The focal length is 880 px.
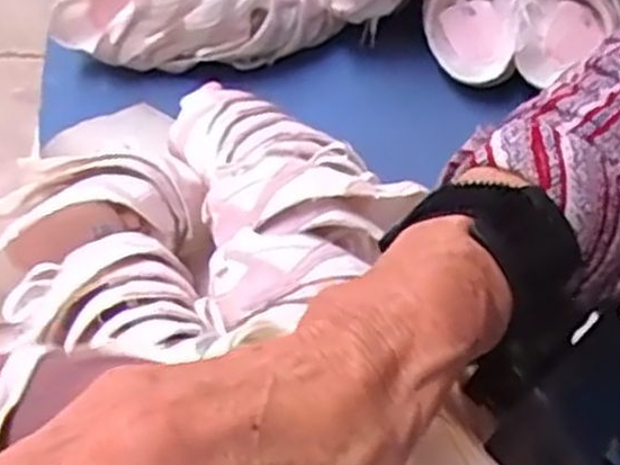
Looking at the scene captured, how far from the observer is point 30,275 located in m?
0.849

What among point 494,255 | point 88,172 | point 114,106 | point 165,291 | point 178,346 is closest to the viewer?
point 494,255

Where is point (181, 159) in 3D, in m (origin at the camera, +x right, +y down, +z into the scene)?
(-0.146, -0.084, 1.001)

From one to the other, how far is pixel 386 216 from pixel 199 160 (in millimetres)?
242

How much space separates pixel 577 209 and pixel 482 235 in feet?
0.137

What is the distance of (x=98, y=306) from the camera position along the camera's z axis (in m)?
0.789

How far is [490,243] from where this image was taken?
10.52 inches

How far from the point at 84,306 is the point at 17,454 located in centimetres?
57.9

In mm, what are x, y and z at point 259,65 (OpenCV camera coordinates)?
(-76, -251, 1311)

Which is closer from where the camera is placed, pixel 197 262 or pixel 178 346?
pixel 178 346

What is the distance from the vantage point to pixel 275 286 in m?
0.788

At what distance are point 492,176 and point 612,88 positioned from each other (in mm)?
63

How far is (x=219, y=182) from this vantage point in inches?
34.45

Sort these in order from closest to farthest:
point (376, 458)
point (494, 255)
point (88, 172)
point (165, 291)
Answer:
point (376, 458)
point (494, 255)
point (165, 291)
point (88, 172)

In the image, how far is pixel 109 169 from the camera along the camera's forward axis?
929 mm

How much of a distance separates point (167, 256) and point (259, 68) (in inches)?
20.54

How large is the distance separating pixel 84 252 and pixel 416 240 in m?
0.641

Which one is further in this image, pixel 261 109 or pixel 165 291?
pixel 261 109

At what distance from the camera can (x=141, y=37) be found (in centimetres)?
123.6

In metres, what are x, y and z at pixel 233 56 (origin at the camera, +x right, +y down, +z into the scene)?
(-0.113, -0.259, 1.284)

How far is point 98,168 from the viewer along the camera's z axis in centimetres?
93.2

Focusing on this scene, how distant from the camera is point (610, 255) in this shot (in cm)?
30.0

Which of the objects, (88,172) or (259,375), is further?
(88,172)
